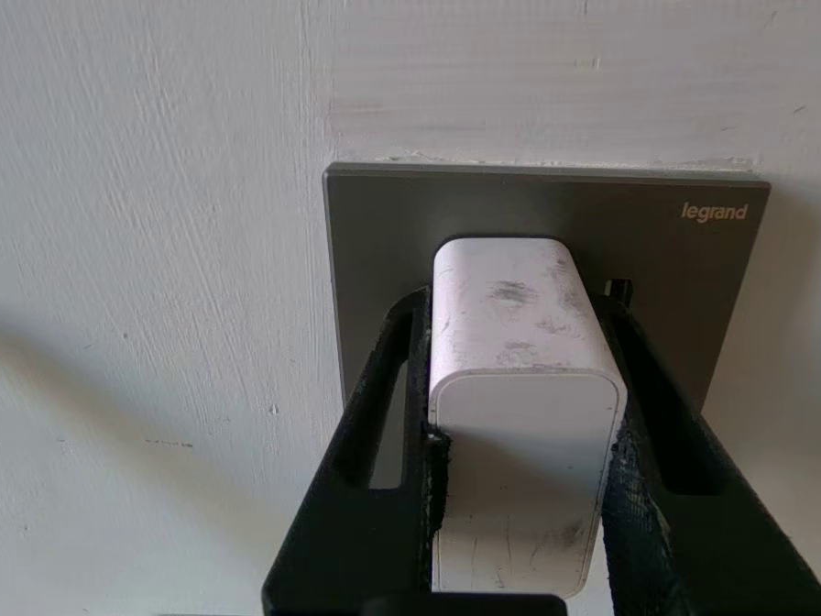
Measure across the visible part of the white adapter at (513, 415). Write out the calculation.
Actual size: about 2.9 cm
Endpoints: (429, 413), (621, 419)
Apparent size = sqrt((621 - 429)^2 + (419 - 413)^2) = 192 px
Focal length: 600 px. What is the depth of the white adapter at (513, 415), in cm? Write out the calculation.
Distance from the camera = focal length * actual size / apparent size = 600 * 2.9 / 192 = 9.1 cm
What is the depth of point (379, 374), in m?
0.105
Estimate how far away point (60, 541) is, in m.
0.185
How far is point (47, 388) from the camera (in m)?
0.152
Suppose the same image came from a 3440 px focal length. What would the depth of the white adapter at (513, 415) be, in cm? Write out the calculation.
Distance from the camera = focal length * actual size / apparent size = 3440 * 2.9 / 192 = 52.0 cm
